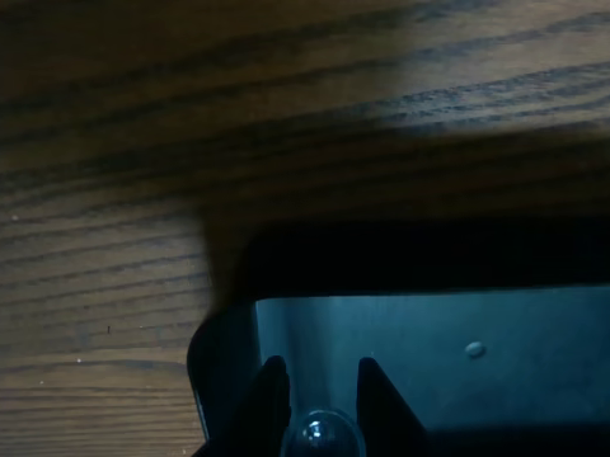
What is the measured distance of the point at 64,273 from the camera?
133 millimetres

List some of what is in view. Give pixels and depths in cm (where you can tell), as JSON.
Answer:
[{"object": "tray floor", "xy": [496, 368], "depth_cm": 15.8}, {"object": "clear test tube", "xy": [319, 437]}]

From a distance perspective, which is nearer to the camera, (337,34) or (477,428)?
(337,34)

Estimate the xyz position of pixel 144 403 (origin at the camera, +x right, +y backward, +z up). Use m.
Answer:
(-0.063, -0.164, -0.069)

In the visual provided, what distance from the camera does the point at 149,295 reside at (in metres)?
0.14

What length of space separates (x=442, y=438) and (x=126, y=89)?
0.592 ft

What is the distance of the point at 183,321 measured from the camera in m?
0.14

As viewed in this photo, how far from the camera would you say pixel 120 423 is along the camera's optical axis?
169 millimetres

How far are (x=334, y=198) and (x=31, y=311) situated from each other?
0.354 feet

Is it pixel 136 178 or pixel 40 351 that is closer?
pixel 136 178

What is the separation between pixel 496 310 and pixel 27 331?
0.16 m

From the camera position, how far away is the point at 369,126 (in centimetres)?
11.1

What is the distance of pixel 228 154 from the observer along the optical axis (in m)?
0.11

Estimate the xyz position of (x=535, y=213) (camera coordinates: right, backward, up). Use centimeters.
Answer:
(7.2, -12.6, 0.5)

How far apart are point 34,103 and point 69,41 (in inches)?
0.75

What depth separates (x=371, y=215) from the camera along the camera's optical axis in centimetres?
12.5

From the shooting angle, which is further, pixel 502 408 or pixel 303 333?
pixel 502 408

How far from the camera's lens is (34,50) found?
0.10 metres
